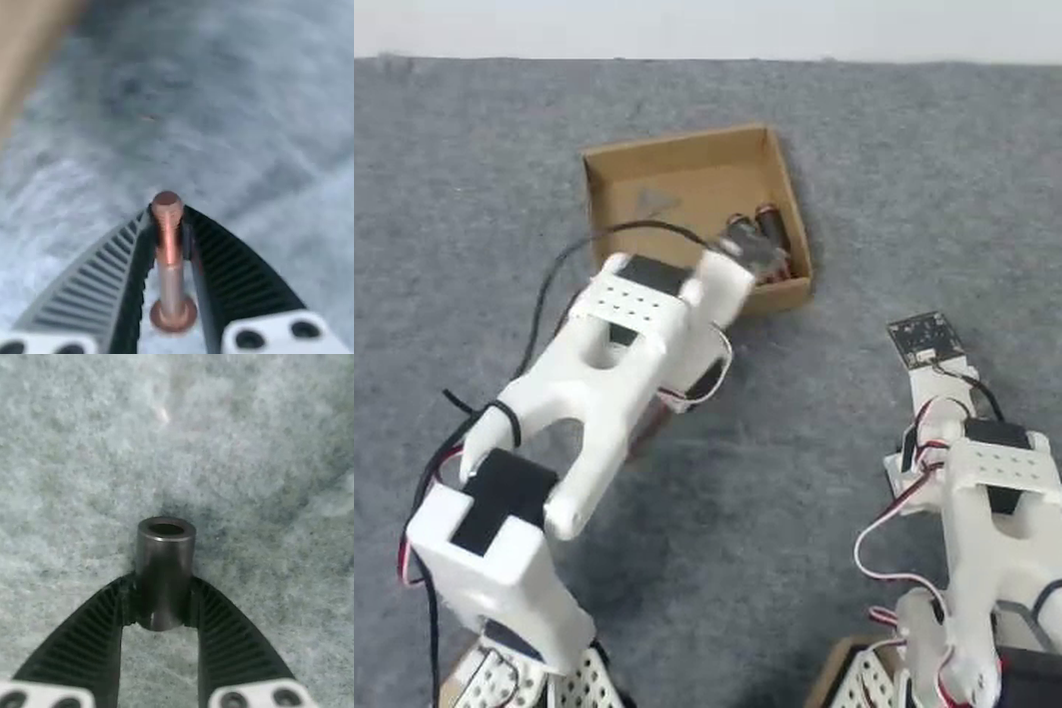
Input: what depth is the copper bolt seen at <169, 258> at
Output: Approximately 4.8 inches
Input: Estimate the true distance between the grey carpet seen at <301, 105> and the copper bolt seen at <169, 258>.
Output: Approximately 2.7 inches
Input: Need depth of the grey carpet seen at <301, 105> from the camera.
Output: Approximately 4.6 inches
